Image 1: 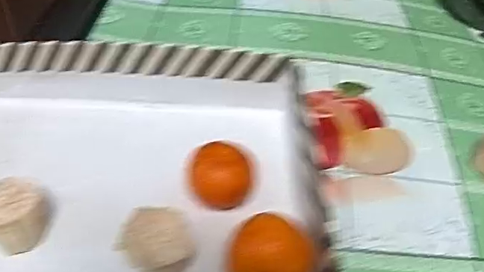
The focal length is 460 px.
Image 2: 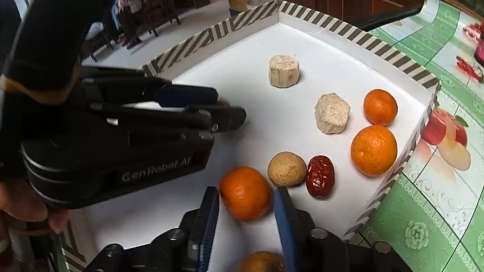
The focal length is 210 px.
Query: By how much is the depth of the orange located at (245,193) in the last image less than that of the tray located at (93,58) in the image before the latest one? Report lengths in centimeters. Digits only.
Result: 11.6
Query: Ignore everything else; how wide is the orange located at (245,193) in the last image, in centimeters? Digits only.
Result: 2.8
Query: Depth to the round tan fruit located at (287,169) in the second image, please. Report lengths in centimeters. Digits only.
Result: 12.7
